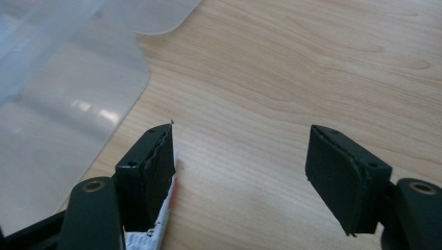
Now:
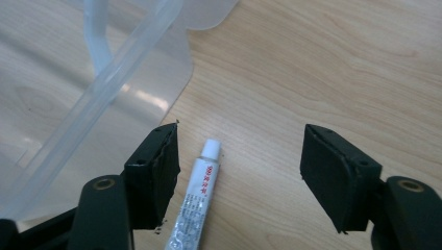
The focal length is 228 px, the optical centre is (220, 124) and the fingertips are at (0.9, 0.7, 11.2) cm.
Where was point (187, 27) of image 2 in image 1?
[135, 31]
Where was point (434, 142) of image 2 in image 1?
[416, 136]
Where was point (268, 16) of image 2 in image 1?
[229, 20]
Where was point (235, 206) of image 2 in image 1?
[197, 228]
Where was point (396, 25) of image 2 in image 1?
[359, 23]
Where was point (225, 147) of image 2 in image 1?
[185, 158]
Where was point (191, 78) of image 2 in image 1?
[147, 86]
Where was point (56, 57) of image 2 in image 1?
out of view
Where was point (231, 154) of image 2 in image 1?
[193, 166]
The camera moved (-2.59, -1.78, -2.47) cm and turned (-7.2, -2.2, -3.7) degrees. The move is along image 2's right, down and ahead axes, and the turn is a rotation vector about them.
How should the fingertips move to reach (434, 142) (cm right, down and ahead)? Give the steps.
In image 1: (416, 136)
Lens distortion: small
Corrected for the turn = (416, 136) rotated by (7.2, 2.2, 3.7) degrees = (431, 121)
Disparity in y = 121 - 142 = -21 px
Pixels from centre = 121 - 124 = -3 px
Depth = (focal length × move down - pixels from centre × move ahead) / disparity = (228 × (-1.78) - (-3) × (-2.47)) / (-21) = (-405.84 - 7.41) / (-21) = -413.25 / (-21) = 19.7 cm
Right of the camera ≈ 18.7 cm
Down from the camera ≈ 1.5 cm
From the fingertips = (right, down, depth) - fingertips = (18.7, 1.5, 19.7) - (0.9, 0.7, 11.2) = (17.8, 0.8, 8.5) cm
Between the fingers? no
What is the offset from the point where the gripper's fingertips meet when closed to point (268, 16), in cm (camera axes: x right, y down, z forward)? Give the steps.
In image 1: (229, 20)
Lens distortion: small
Corrected for the turn = (229, 20) rotated by (7.2, 2.2, 3.7) degrees = (247, -16)
Disparity in y = -16 - 16 = -32 px
Pixels from centre = -16 - 124 = -140 px
Depth = (focal length × move down - pixels from centre × move ahead) / disparity = (228 × (-1.78) - (-140) × (-2.47)) / (-32) = (-405.84 - 345.8) / (-32) = -751.64 / (-32) = 23.5 cm
Right of the camera ≈ 5.0 cm
Down from the camera ≈ -11.3 cm
From the fingertips = (right, down, depth) - fingertips = (5.0, -11.3, 23.5) - (0.9, 0.7, 11.2) = (4.1, -12.0, 12.3) cm
Between the fingers? no
